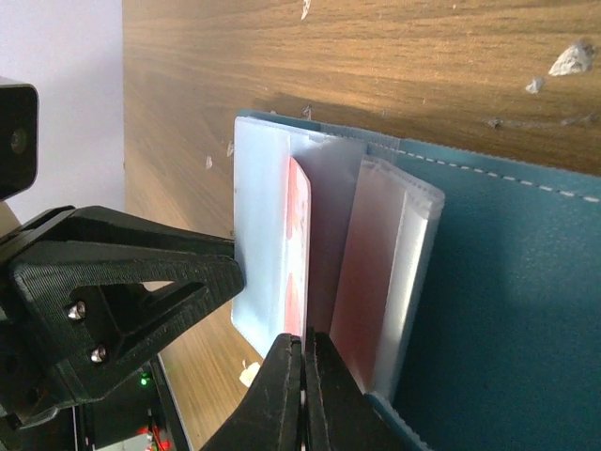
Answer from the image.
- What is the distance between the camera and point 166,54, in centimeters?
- 28.6 centimeters.
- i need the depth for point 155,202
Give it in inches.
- 13.9 inches.
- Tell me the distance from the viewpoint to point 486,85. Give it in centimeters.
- 7.6 centimeters.
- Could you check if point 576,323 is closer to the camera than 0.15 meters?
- Yes.
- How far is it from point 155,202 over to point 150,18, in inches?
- 6.5 inches.
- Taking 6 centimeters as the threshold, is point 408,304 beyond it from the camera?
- Yes.
